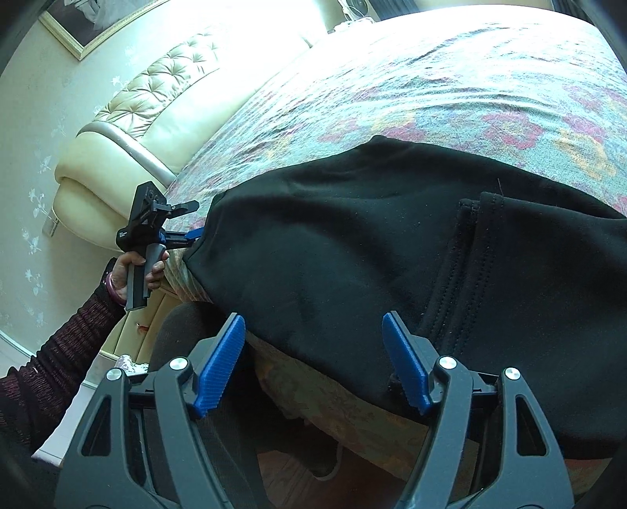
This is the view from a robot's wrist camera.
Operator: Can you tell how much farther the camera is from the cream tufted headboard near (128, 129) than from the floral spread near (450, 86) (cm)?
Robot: 42.2 centimeters.
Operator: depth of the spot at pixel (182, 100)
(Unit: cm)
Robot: 83.0 centimeters.
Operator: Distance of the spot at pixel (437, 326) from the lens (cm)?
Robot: 13.1 centimeters.
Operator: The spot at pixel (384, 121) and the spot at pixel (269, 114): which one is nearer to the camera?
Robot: The spot at pixel (384, 121).
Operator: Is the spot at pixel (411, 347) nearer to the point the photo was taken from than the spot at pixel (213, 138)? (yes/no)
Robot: Yes.
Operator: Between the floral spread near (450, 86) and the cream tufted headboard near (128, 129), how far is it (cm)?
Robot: 114.4 centimeters.
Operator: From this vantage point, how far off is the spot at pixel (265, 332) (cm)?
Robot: 21.0 centimeters.
